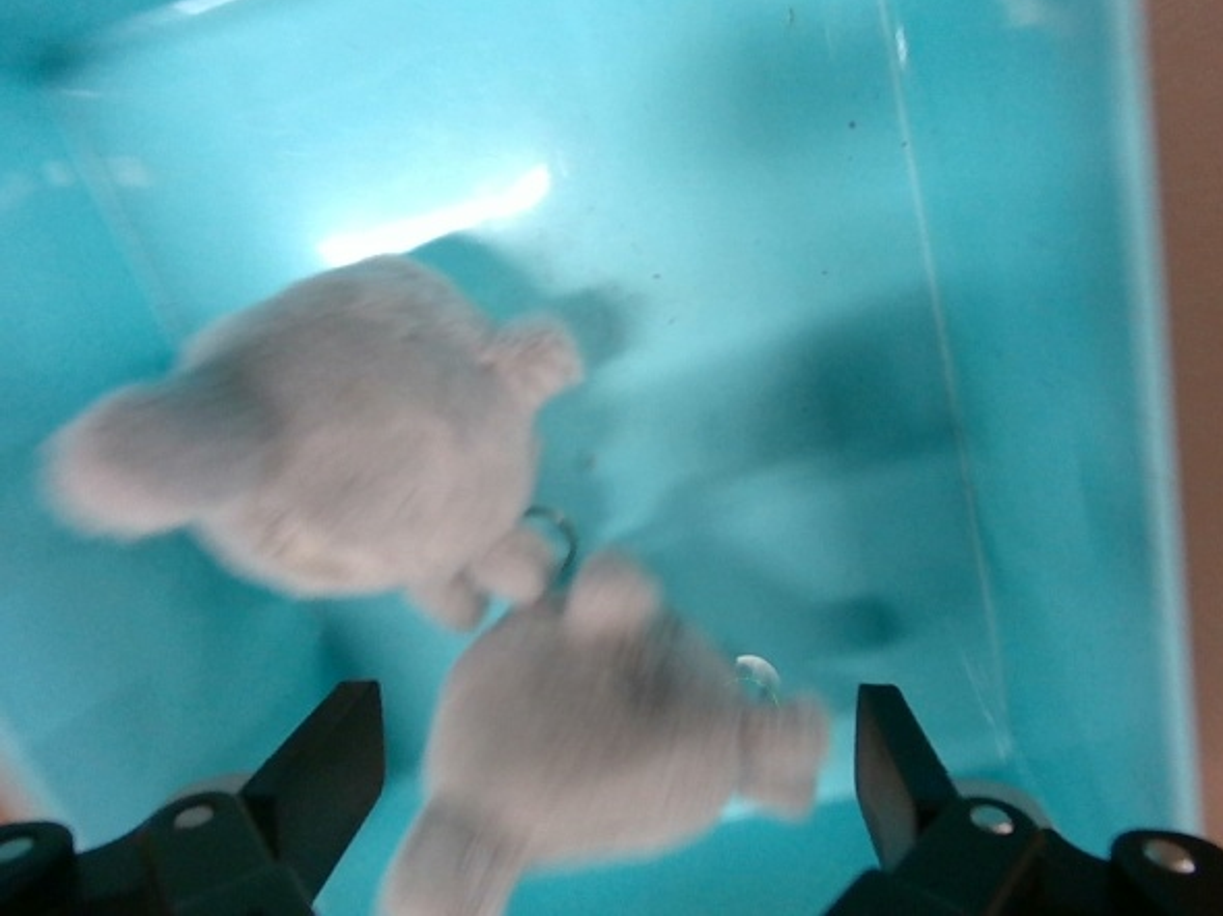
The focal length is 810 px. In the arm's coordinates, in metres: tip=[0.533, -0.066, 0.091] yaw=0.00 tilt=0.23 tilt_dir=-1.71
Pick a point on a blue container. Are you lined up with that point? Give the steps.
Blue container: pixel (830, 233)
Going straight down, the gripper lands at: (626, 681)
Gap right in the picture ≈ 0.054 m
Gap up in the picture ≈ 0.091 m
Picture right, in the arm's axes = (cos(yaw), sin(yaw)) = (cos(0.00), sin(0.00)) = (1.000, 0.000)
Picture up, in the arm's axes = (-sin(yaw), cos(yaw)) = (0.000, 1.000)
Move = gap right * picture right + gap up * picture up = 0.054 * (1.000, 0.000) + 0.091 * (0.000, 1.000) = (0.054, 0.091) m
Goal = tip + move = (0.533, -0.066) + (0.054, 0.091) = (0.587, 0.025) m
Distance to move = sqrt(0.054^2 + 0.091^2) = 0.106 m
Lined up (within 0.02 m)? 0.106 >= 0.02, so no
